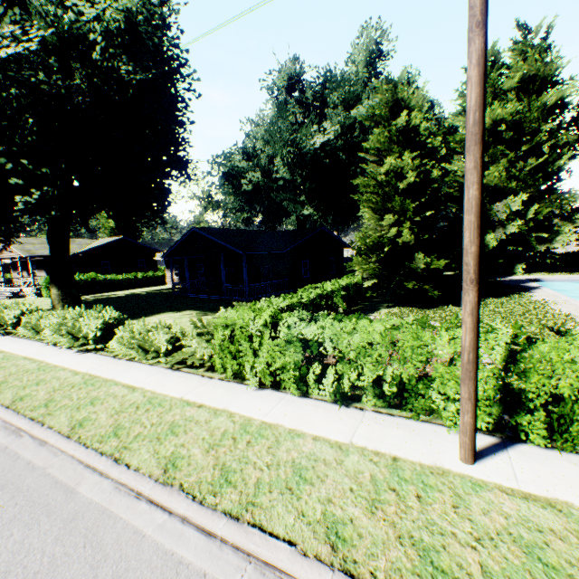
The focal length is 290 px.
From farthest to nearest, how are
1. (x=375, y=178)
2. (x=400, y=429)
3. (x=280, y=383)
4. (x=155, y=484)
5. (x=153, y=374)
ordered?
(x=375, y=178) → (x=153, y=374) → (x=280, y=383) → (x=400, y=429) → (x=155, y=484)

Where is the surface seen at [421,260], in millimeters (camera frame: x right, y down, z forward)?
(6536, -1460, 14375)

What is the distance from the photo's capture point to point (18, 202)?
16.0 metres

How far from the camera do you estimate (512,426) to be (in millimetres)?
5023

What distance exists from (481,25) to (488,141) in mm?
35429

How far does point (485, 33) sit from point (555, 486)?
578cm

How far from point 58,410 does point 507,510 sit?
8246 millimetres

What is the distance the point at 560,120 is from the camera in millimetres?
28062

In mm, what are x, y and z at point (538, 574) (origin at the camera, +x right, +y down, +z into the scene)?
(2378, 2723, 2762)

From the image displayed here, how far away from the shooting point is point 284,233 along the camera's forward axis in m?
29.4

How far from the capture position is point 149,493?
4.02 m

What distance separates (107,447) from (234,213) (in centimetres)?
4378

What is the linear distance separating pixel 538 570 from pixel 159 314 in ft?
60.3

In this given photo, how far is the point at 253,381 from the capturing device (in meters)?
6.86

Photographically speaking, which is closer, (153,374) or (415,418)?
(415,418)

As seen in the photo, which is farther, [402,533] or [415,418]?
[415,418]

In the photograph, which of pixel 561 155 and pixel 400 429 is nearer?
pixel 400 429

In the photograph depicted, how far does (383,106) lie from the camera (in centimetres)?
1533

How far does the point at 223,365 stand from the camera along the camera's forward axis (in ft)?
26.5

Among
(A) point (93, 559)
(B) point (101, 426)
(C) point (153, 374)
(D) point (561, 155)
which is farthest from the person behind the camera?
(D) point (561, 155)

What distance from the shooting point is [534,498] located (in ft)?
11.8

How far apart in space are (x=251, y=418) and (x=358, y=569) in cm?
315

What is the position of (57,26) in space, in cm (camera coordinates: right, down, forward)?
(-989, -1120, 1234)
